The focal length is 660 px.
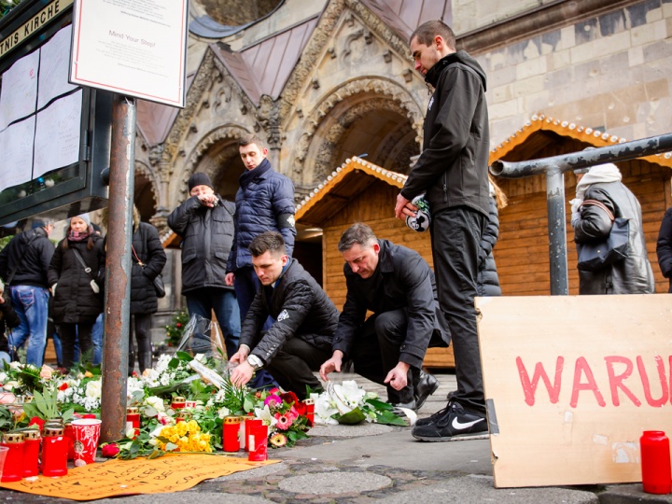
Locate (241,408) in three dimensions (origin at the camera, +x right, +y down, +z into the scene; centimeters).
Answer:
(-52, 85, 364)

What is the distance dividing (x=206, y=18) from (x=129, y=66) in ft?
64.4

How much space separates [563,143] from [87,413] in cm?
720

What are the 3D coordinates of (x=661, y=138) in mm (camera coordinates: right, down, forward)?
(1166, -407, 2328)

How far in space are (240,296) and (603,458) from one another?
147 inches

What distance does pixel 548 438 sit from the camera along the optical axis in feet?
7.38

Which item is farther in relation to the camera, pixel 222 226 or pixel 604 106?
pixel 604 106

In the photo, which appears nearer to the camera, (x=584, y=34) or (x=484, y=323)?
(x=484, y=323)

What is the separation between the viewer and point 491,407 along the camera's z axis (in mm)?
2279

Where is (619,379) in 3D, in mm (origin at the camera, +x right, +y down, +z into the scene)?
(1018, 458, 2340)

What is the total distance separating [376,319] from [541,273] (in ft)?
16.5

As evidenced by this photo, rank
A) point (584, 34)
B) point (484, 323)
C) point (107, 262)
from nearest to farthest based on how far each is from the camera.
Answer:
point (484, 323) → point (107, 262) → point (584, 34)

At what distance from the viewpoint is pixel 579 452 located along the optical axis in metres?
2.23

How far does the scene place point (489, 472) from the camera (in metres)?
2.47

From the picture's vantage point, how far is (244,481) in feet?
8.25

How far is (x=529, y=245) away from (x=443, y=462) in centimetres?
679

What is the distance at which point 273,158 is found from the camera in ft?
52.3

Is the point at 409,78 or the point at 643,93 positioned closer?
the point at 643,93

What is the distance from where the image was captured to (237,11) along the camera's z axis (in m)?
23.2

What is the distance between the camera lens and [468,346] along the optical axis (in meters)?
3.10

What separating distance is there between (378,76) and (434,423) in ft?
38.2

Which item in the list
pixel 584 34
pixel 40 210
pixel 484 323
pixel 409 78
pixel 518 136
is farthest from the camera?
pixel 409 78

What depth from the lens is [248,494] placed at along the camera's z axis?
2287 mm
